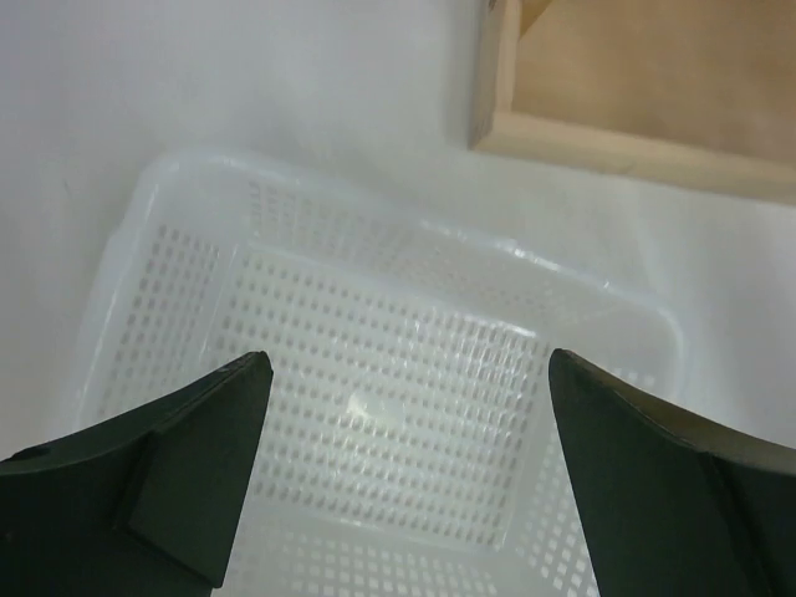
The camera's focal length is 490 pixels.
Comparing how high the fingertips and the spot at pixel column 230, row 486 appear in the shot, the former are higher.
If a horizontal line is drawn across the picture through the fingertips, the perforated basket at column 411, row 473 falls below it.
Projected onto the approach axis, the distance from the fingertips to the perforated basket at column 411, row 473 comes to 6 cm.
